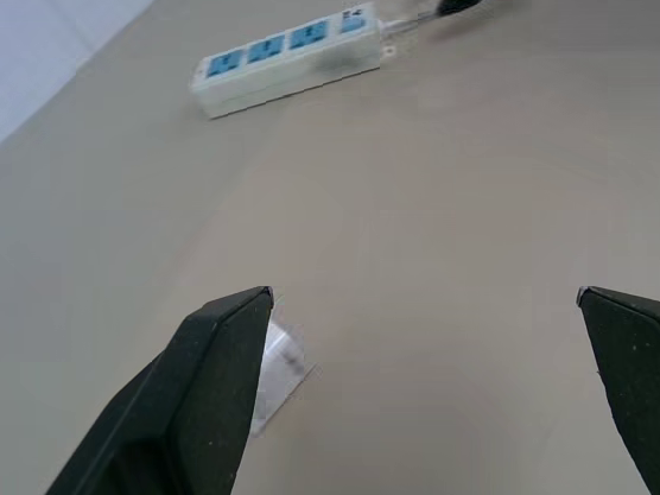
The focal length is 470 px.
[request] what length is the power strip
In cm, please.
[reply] 17
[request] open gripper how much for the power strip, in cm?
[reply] 5
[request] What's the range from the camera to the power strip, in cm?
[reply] 37
